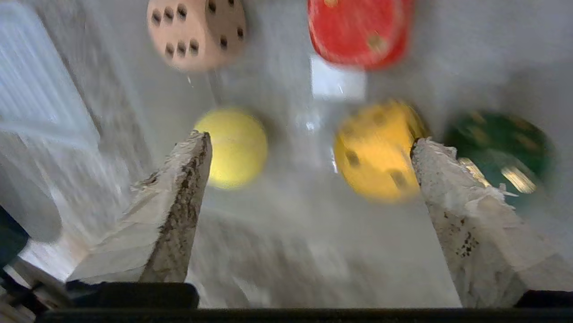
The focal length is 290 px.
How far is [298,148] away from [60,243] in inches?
36.26

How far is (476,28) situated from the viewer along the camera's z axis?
0.545ft

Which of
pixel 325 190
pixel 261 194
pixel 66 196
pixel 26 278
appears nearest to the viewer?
pixel 325 190

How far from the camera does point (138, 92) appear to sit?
1.107ft

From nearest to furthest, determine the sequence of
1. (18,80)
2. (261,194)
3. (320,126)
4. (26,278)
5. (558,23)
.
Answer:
(558,23), (320,126), (261,194), (18,80), (26,278)

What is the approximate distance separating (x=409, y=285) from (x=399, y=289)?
0.01 m

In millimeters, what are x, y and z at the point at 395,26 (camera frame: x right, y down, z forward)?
(53, -67, 140)

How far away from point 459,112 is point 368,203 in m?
0.11

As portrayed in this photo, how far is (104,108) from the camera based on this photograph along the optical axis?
384 mm

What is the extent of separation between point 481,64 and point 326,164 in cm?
13.6

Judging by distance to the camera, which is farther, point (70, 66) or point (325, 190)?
point (70, 66)

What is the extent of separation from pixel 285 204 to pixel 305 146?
3.23 inches

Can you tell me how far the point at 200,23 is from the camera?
0.19m

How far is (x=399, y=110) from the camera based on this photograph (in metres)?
0.19

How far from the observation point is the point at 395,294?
30.7cm

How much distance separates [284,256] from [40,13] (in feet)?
1.37

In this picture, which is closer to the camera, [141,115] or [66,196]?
[141,115]

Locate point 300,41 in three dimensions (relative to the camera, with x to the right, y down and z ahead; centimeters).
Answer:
(1.0, -9.1, 21.6)

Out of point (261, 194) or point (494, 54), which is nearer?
point (494, 54)

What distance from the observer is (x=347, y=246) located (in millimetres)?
305

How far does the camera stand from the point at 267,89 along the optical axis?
25.2 cm

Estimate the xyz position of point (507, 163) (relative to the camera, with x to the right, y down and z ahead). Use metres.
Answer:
(0.123, 0.000, 0.157)

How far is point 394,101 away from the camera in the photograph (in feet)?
0.67
